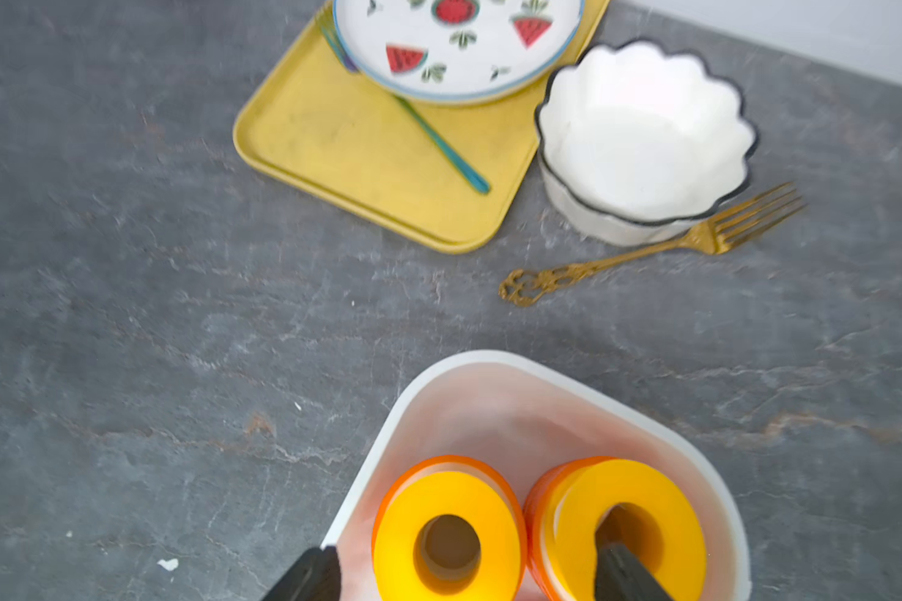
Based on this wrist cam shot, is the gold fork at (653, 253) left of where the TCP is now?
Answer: nope
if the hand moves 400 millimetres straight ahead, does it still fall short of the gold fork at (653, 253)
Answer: nope
